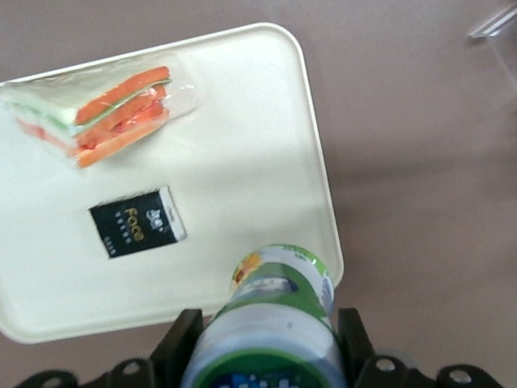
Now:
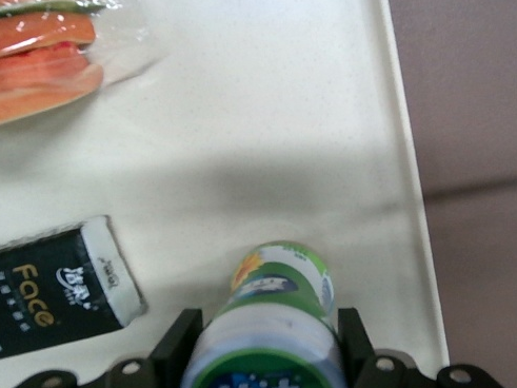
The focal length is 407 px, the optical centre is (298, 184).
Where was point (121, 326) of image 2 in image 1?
[176, 241]
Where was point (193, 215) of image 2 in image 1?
[213, 186]
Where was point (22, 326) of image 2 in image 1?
[127, 240]
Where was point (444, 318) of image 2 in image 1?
[343, 242]
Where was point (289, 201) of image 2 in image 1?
[262, 180]
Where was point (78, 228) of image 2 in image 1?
[157, 190]
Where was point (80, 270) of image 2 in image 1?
[158, 211]
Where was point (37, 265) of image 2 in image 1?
[137, 208]
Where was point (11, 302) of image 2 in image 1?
[122, 227]
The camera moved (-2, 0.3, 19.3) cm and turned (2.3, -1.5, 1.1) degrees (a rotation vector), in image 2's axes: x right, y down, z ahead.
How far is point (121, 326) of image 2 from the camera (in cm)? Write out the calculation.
In image 1: (176, 241)
Lens distortion: small
Without the rotation = (176, 241) rotated by (-2.3, 1.5, -1.1) degrees = (188, 260)
Shift in x = 188 - 121 = 67 px
Pixels from centre = 188 - 298 = -110 px
Depth = (focal length * move right - pixels from centre * move ahead) / shift = (407 * (-2) - (-110) * 19.3) / 67 = (-814 - (-2123)) / 67 = 1309 / 67 = 19.5 cm
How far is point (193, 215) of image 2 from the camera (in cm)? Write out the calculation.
In image 1: (213, 186)
Lens distortion: small
Without the rotation = (213, 186) rotated by (-2.3, 1.5, -1.1) degrees = (224, 204)
Shift in x = 224 - 193 = 31 px
Pixels from centre = 224 - 298 = -74 px
Depth = (focal length * move right - pixels from centre * move ahead) / shift = (407 * (-2) - (-74) * 19.3) / 31 = (-814 - (-1428.2)) / 31 = 614.2 / 31 = 19.8 cm
